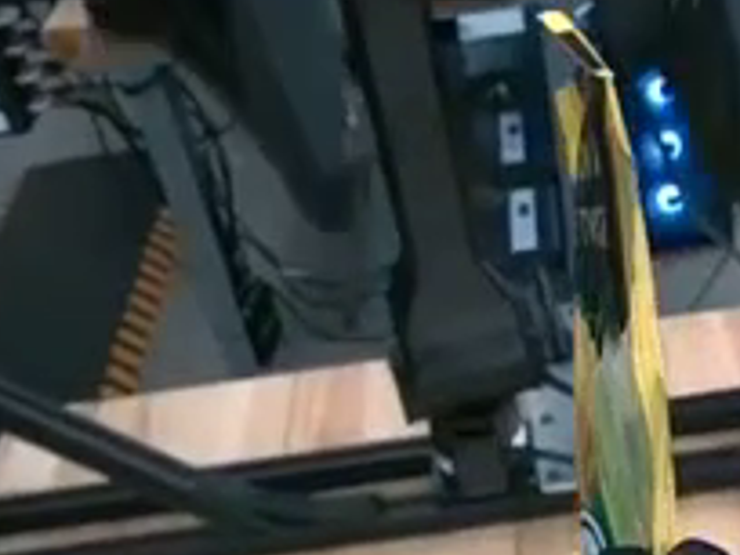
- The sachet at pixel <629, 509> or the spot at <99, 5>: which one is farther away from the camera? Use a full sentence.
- As for the sachet at pixel <629, 509> and the spot at <99, 5>, the farther away is the spot at <99, 5>.
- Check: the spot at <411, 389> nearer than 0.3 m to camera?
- nope
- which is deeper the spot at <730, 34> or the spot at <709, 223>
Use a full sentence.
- Of the pair the spot at <730, 34> and the spot at <709, 223>, the one farther out is the spot at <709, 223>.
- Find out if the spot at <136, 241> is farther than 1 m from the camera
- yep
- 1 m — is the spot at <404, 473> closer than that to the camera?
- yep
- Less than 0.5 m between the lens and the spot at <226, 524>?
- nope
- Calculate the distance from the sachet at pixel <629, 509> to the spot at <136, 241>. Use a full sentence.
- The actual distance between the sachet at pixel <629, 509> and the spot at <136, 241> is close to 2.72 m.
